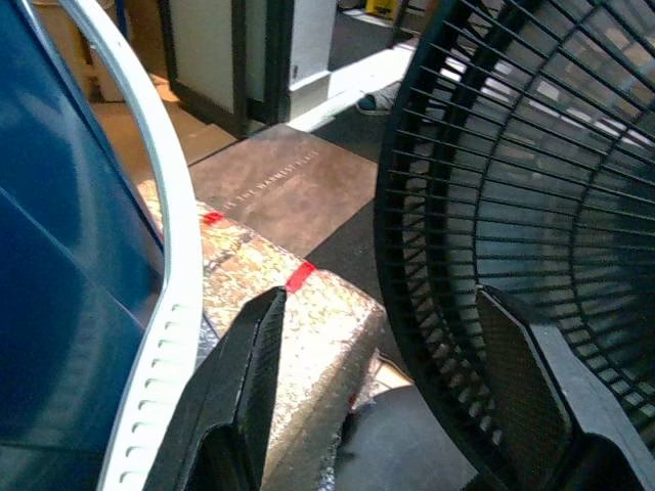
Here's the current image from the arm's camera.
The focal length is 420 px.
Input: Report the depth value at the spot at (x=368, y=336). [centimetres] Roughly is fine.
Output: about 47 centimetres
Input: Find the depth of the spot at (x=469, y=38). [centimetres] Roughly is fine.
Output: about 20 centimetres
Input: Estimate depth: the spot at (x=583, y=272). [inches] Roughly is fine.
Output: about 9 inches
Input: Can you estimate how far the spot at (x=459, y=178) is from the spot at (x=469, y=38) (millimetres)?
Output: about 72 millimetres
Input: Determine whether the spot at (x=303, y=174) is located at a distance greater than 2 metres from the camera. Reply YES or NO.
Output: NO
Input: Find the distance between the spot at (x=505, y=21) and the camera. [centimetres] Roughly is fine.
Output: about 20 centimetres
